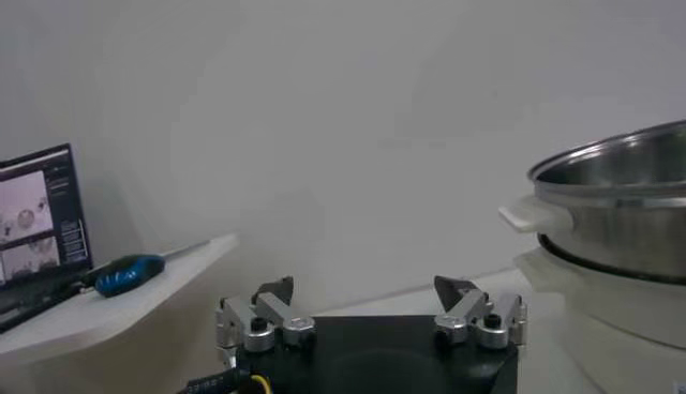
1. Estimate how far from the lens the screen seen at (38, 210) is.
63.5 centimetres.
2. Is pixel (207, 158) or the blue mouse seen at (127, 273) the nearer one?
The blue mouse seen at (127, 273).
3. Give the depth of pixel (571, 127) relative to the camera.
60.7 centimetres.
